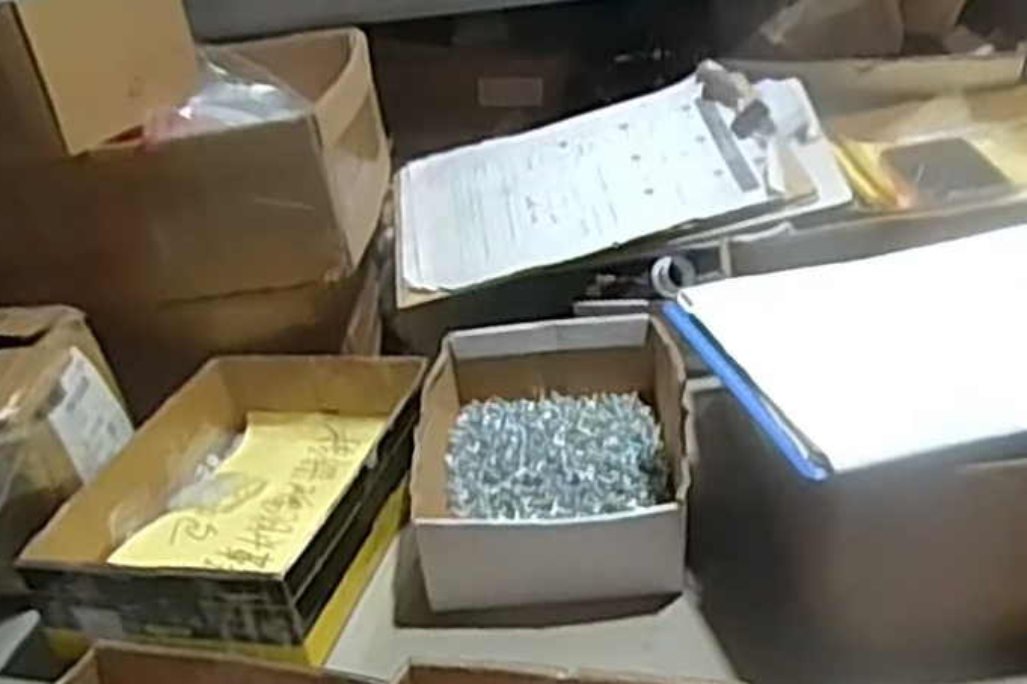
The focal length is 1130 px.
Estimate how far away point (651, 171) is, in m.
0.916
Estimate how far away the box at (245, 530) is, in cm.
74.4
